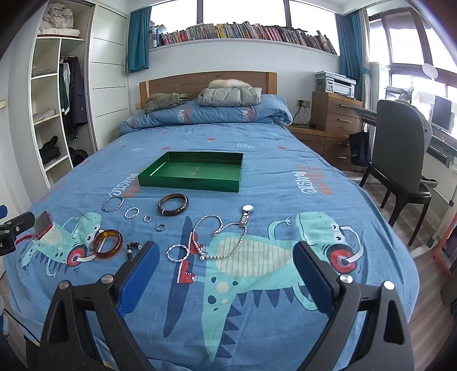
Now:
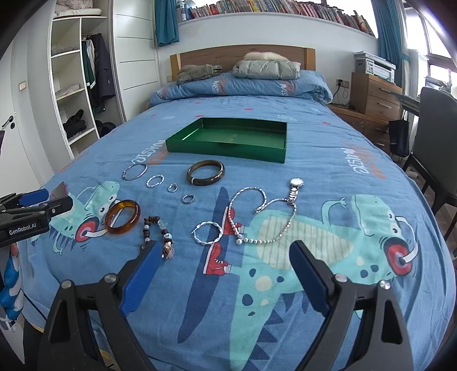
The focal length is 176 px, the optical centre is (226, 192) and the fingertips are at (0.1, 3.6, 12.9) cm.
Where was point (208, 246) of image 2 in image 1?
[178, 263]
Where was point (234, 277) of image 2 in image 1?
[200, 284]
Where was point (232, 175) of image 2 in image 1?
[194, 206]
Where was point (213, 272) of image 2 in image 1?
[184, 281]
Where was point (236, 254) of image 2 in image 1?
[200, 268]
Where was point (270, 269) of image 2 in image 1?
[227, 277]
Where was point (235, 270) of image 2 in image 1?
[200, 278]
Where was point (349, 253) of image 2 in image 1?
[291, 260]
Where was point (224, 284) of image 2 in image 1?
[193, 289]
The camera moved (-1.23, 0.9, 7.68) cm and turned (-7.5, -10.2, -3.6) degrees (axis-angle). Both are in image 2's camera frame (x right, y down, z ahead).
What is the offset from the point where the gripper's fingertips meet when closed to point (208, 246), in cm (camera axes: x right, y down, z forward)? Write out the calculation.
Same point in image 1: (178, 263)
Lens distortion: too large to triangulate
Estimated depth ≈ 22.2 cm
Right of the camera ≈ -2.4 cm
Down from the camera ≈ 7.1 cm
Offset = (right, down, depth) - fingertips = (-2.4, 7.1, 22.2) - (0.1, 3.6, 12.9) = (-2.5, 3.5, 9.3) cm
Between the fingers? no
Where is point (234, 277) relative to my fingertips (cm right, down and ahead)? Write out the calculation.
Same point in image 1: (200, 284)
Lens distortion: too large to triangulate
Estimated depth ≈ 18.7 cm
Right of the camera ≈ 0.9 cm
Down from the camera ≈ 9.9 cm
Offset = (right, down, depth) - fingertips = (0.9, 9.9, 18.7) - (0.1, 3.6, 12.9) = (0.8, 6.3, 5.8) cm
Between the fingers? no
